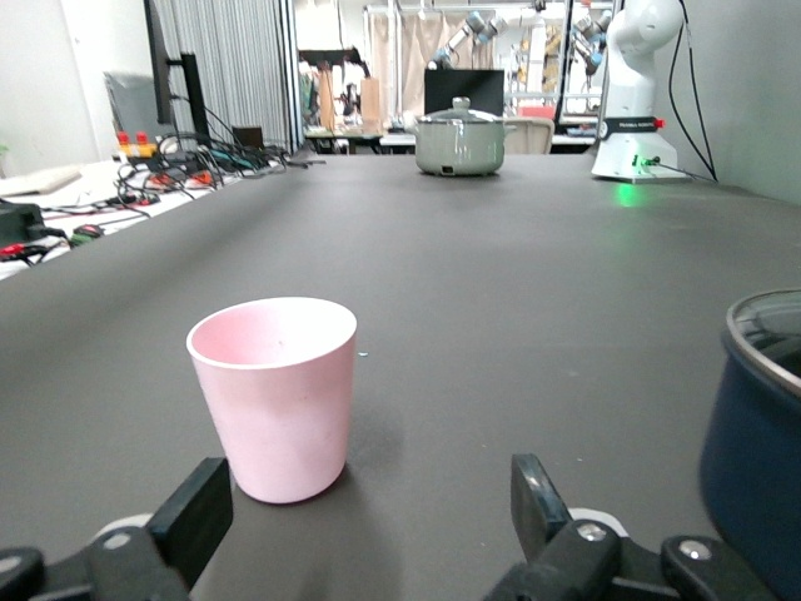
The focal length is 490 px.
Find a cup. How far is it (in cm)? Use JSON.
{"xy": [290, 428], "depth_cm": 21.1}
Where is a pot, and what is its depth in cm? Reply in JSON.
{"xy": [459, 140], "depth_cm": 124.0}
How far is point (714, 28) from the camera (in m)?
1.062
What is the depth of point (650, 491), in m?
0.237
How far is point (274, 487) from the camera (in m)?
0.227
